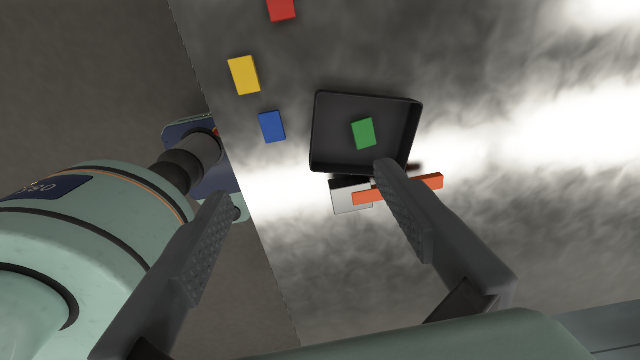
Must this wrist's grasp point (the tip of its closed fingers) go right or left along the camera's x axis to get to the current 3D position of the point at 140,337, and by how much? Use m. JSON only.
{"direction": "left", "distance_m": 0.038}

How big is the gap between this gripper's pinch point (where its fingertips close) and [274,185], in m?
0.370

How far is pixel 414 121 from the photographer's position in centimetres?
42.0

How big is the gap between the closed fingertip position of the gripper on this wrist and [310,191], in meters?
0.374

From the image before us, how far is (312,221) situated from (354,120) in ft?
0.795

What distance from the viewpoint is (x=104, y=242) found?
1.296 feet

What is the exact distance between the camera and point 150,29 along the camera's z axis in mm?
1092

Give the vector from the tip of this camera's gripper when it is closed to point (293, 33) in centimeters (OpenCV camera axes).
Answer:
(-3.2, -23.3, 24.1)

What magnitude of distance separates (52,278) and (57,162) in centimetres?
144.6

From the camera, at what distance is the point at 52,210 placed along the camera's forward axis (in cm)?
38.5

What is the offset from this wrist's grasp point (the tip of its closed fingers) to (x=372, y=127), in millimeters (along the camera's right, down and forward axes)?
(105, -99, 301)

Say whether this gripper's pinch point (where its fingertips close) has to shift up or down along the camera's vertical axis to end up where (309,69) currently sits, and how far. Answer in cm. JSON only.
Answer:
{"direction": "up", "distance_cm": 18.8}

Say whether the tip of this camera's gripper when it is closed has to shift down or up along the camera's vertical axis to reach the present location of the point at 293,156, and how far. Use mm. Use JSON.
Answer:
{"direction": "up", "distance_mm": 50}

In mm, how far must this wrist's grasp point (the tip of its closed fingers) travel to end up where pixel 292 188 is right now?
370

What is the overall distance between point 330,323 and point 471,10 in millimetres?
806

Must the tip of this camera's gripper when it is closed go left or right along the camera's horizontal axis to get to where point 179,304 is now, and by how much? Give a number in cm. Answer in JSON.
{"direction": "left", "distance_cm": 3.8}

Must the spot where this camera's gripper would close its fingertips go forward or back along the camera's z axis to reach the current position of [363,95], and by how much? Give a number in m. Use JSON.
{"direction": "forward", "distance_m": 0.253}

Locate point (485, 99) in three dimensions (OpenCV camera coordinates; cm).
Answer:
(30.8, -15.0, 44.6)

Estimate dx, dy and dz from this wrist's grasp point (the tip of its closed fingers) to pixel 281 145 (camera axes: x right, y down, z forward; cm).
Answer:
(-6.4, -6.9, 32.2)

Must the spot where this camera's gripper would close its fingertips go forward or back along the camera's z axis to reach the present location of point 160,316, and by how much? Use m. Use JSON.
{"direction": "back", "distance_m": 0.062}
